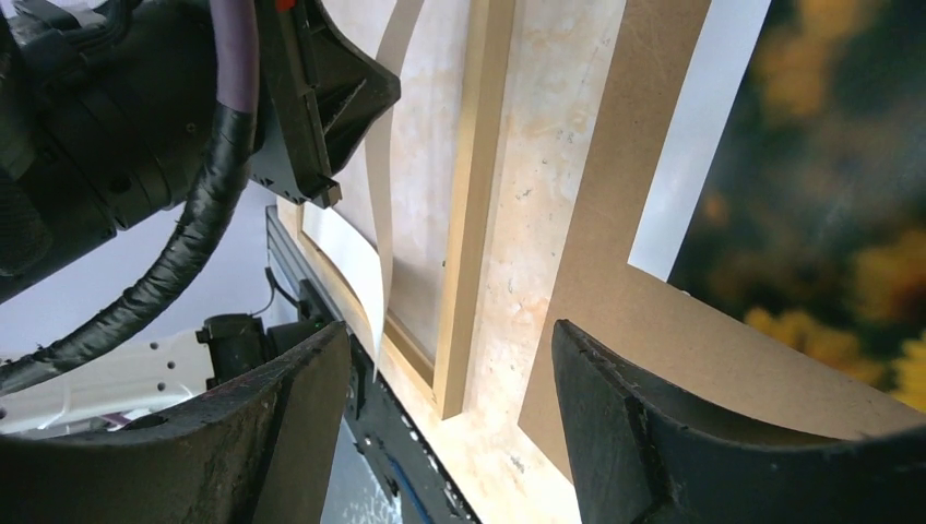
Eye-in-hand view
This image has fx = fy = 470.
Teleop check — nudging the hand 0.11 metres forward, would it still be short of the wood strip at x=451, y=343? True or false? False
